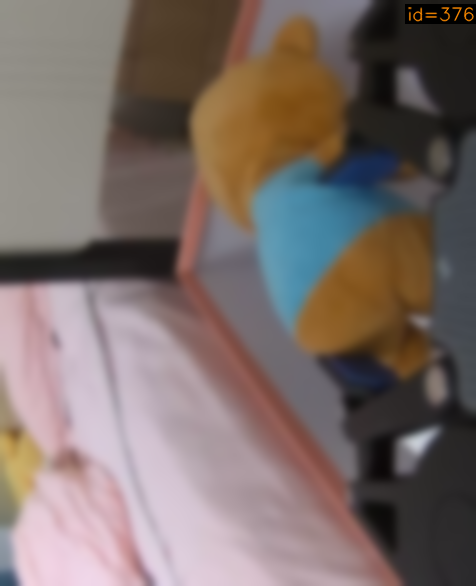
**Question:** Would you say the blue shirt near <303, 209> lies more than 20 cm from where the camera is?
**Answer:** no

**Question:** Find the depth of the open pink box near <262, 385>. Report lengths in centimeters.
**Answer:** Around 24.1 cm.

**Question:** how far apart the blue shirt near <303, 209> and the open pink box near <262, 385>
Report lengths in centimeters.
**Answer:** Straight line: 14.6 cm.

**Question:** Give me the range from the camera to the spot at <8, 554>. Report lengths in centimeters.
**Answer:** 168.3 cm from the camera.

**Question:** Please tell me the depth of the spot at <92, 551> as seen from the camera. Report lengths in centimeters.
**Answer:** 49.6 cm or so.

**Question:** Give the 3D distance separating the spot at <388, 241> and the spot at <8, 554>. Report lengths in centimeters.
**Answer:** roughly 273.4 cm

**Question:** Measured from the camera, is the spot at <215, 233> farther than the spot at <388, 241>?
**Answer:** yes

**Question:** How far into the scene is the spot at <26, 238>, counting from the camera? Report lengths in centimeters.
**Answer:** 26.3 cm, roughly.

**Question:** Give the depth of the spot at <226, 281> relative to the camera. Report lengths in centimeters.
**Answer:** Somewhere near 32.0 cm.

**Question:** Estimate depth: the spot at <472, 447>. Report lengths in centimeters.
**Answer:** Roughly 4.6 cm from the viewpoint.

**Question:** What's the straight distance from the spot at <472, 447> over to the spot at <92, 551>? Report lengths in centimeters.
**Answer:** I get 66.2 cm.

